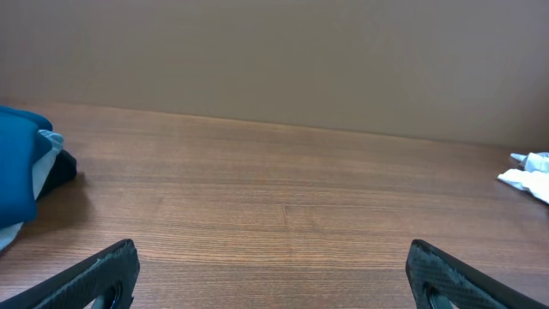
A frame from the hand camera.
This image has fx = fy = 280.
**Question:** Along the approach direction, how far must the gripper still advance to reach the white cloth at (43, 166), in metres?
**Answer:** 0.19

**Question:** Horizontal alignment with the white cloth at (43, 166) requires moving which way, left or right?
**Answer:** left

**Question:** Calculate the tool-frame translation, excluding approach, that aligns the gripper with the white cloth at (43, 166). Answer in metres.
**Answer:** 0.25 left, 0.07 down

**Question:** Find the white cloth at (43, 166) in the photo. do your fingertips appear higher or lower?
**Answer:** lower

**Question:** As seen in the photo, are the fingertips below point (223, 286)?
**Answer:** no

